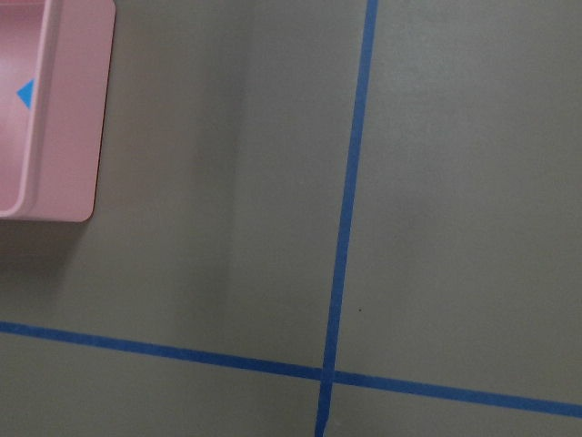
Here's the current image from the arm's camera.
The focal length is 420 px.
- If I'm looking through this camera, how far away is the spot at column 66, row 114?
- 338 millimetres
- Camera-to-spot at column 106, row 228 range?
- 387 millimetres
- Could you estimate how far the spot at column 517, row 250 is from the camera?
- 351 millimetres
- Estimate depth: the spot at column 167, row 268.
- 377 millimetres
- Give the depth of the spot at column 132, row 146 relative to the camera.
- 396 millimetres
- Determine whether the spot at column 20, row 244 is positioned at a distance of less than 730 millimetres from the camera.
- yes
